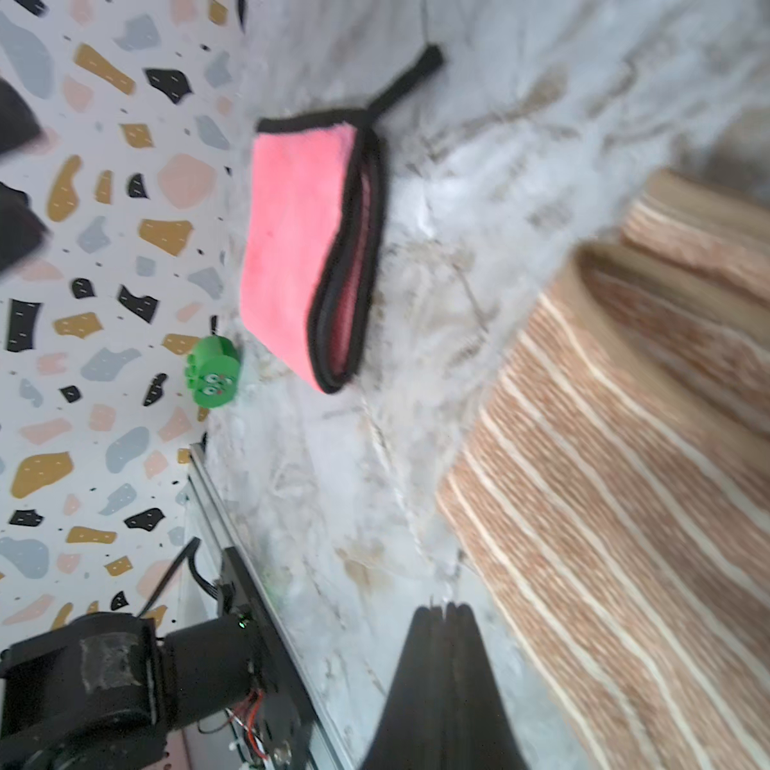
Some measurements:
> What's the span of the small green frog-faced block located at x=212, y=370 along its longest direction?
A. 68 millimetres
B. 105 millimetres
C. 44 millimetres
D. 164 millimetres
A
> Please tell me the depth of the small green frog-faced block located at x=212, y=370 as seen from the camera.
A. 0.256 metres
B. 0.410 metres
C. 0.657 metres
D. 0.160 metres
B
